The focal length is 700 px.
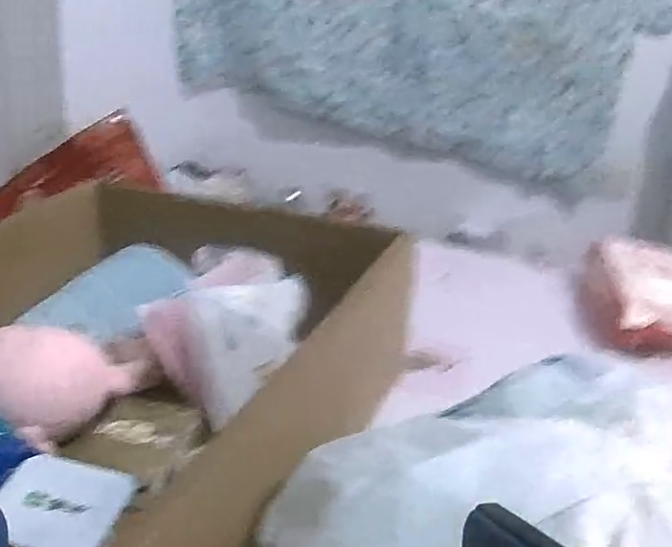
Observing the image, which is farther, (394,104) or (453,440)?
(394,104)

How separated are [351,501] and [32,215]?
39.1 cm

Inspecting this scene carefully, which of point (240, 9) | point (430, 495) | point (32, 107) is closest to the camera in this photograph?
point (430, 495)

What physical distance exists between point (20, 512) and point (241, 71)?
182.1 centimetres

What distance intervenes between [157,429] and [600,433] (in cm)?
26.2

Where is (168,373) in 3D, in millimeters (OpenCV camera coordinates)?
(-113, 67, 477)

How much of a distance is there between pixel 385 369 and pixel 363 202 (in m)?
1.589

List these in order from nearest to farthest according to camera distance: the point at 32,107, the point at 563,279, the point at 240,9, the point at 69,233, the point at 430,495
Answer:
the point at 430,495 < the point at 69,233 < the point at 563,279 < the point at 32,107 < the point at 240,9

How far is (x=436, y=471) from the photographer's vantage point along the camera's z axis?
0.278m

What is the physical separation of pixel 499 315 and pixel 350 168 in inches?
55.14

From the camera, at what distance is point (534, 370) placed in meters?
0.389

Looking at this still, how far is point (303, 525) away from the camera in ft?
0.914

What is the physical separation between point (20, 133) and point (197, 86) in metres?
0.647

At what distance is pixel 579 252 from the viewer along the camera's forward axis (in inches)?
76.61

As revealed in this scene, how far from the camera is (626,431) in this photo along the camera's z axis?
303 millimetres

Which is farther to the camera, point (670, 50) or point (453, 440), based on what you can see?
point (670, 50)

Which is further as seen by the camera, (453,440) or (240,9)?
(240,9)

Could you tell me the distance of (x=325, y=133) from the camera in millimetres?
2027

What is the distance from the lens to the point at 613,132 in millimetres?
1807

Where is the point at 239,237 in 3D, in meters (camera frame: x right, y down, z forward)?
(-0.075, -0.029, 0.568)

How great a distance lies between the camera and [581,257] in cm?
194.7

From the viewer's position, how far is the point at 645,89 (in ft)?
5.702

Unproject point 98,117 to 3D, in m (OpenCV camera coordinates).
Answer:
(-0.569, -0.391, 1.678)
